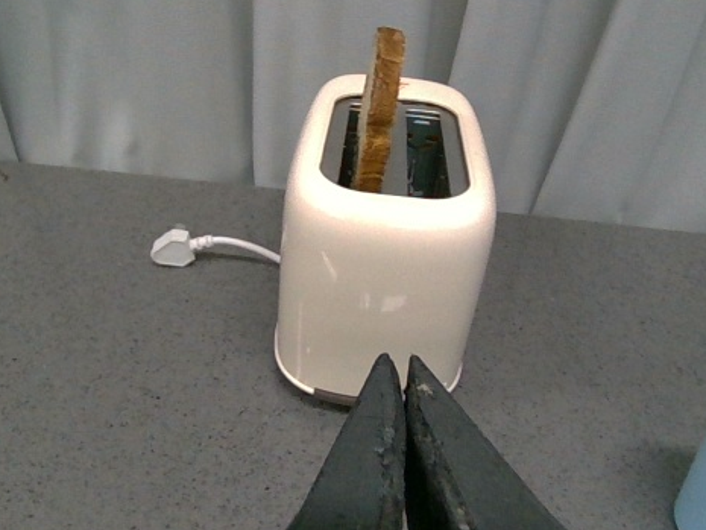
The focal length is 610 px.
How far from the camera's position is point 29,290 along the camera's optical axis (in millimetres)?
502

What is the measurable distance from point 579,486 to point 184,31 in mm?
516

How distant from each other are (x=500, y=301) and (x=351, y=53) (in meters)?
0.270

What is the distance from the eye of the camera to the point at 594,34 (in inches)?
21.57

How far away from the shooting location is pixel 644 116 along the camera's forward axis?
57.7cm

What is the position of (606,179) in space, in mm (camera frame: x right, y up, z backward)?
(259, 87, -624)

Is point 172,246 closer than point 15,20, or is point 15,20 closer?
point 172,246

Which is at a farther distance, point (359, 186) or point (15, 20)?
point (15, 20)

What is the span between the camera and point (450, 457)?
0.074 m

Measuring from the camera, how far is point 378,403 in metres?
0.084

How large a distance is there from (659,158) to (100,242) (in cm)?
55.6

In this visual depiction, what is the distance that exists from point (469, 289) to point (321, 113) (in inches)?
6.44

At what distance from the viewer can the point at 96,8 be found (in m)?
0.577

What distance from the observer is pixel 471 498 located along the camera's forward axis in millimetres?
68

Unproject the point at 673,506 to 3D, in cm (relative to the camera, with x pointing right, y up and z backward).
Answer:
(20.4, -15.4, -38.8)

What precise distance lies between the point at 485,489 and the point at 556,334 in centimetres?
47.1

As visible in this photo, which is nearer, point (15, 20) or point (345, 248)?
point (345, 248)

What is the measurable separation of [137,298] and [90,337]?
0.182ft

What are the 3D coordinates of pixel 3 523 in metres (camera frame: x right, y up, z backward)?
(-0.200, -0.148, -0.338)

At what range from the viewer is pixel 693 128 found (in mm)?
596

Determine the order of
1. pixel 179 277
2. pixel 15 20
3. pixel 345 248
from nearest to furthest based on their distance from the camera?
1. pixel 345 248
2. pixel 179 277
3. pixel 15 20

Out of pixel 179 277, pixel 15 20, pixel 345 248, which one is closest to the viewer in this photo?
pixel 345 248

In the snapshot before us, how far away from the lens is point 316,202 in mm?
342
